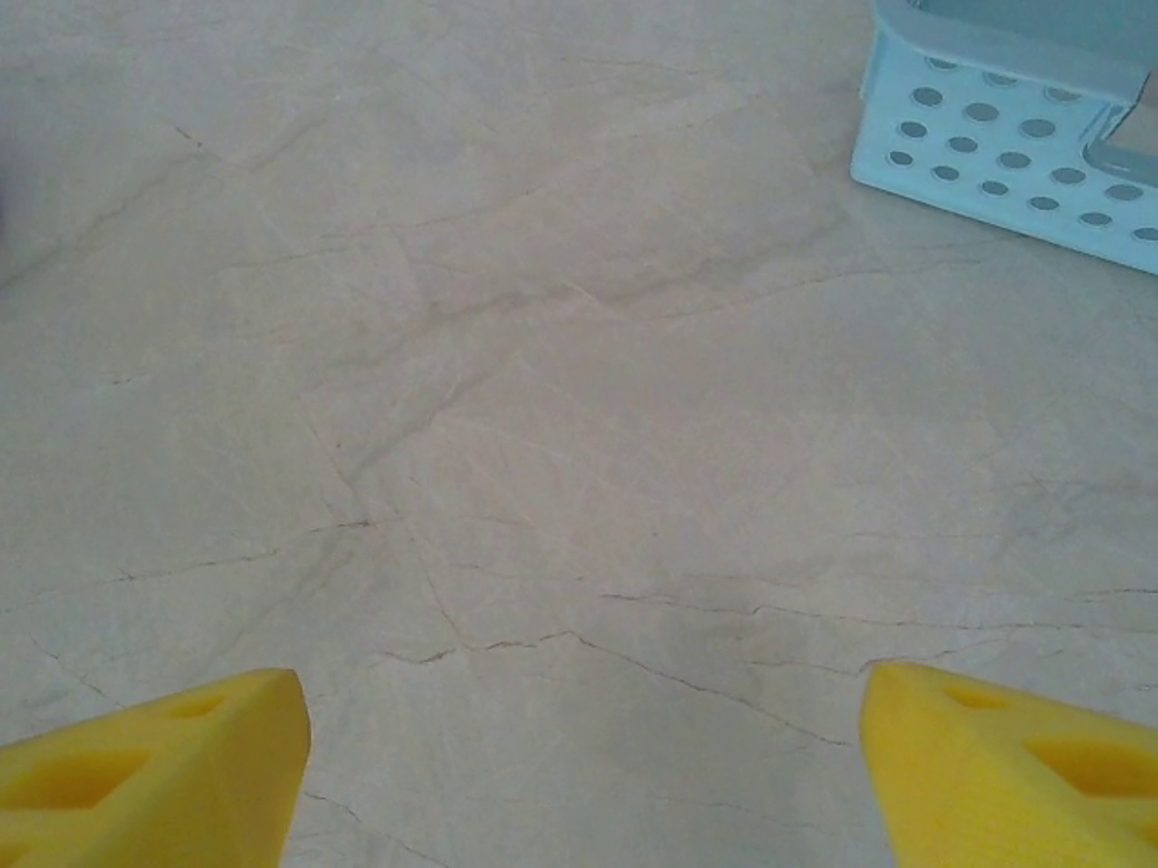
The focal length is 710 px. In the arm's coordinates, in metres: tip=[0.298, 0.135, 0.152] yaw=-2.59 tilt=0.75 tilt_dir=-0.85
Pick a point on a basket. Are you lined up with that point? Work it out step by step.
Basket: at (999, 100)
Where the gripper would land, going straight down: (649, 666)
Gap right in the image ~ 0.100 m
Gap up in the image ~ 0.141 m
Image right, in the arm's axes = (cos(yaw), sin(yaw)) = (cos(-2.59), sin(-2.59)) = (-0.852, -0.524)
Image up, in the arm's axes = (-sin(yaw), cos(yaw)) = (0.524, -0.852)
Move = gap right * image right + gap up * image up = 0.100 * (-0.852, -0.524) + 0.141 * (0.524, -0.852) = (-0.011, -0.173) m
Goal = tip + move = (0.298, 0.135) + (-0.011, -0.173) = (0.287, -0.038) m
Distance to move = sqrt((-0.011)**2 + (-0.173)**2) = 0.173 m
Lined up (within 0.02 m)? 0.173 >= 0.02, so no
